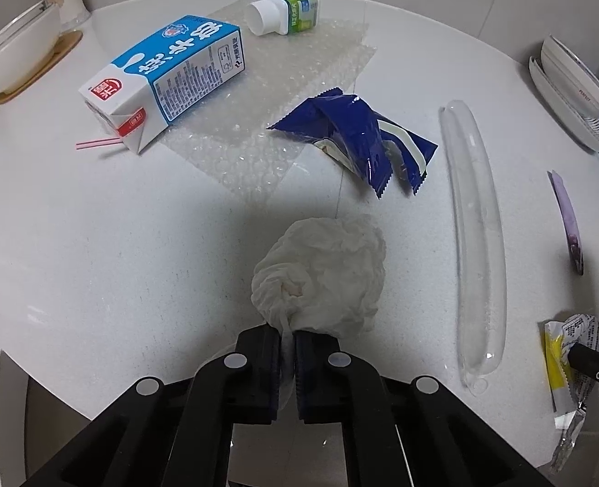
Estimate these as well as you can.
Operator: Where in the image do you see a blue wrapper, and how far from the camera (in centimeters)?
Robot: column 356, row 141, 12.8cm
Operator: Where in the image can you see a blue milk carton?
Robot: column 168, row 73
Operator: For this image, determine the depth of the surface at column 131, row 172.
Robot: about 15.6cm
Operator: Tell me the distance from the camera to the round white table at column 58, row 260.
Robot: about 13.0cm
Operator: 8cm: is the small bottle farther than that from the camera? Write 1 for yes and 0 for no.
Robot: 1
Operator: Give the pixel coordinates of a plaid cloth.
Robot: I don't see a plaid cloth.
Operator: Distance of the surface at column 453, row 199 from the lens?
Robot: about 16.5cm
